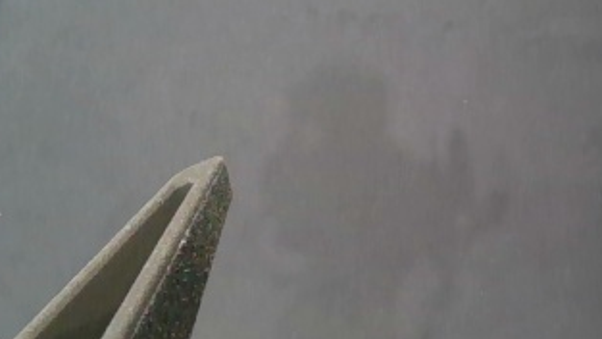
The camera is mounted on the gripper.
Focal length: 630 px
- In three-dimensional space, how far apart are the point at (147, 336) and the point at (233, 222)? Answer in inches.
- About 12.1 inches apart.
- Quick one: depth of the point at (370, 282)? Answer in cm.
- 38.1 centimeters.
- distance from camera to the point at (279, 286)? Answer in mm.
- The depth is 384 millimeters.
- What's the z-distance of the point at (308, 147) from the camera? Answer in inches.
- It's roughly 16.1 inches from the lens.
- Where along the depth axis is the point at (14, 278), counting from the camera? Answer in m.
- It's roughly 0.392 meters from the lens.
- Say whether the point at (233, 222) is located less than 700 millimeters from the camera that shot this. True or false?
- True
